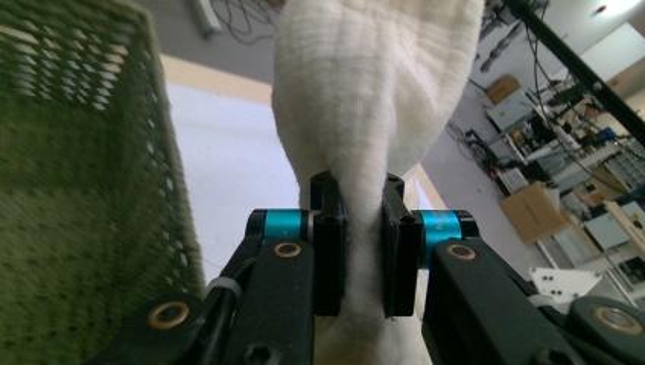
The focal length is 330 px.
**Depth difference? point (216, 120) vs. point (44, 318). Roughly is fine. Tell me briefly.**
199 millimeters farther.

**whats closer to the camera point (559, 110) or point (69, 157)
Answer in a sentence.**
Point (69, 157) is in front.

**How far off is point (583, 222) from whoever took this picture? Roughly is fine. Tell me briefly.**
Around 3929 millimeters.

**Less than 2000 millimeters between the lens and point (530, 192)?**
Nope.

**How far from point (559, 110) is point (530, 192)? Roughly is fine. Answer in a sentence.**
It's about 1429 millimeters.

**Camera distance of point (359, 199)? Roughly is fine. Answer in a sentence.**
I'd estimate 94 millimeters.

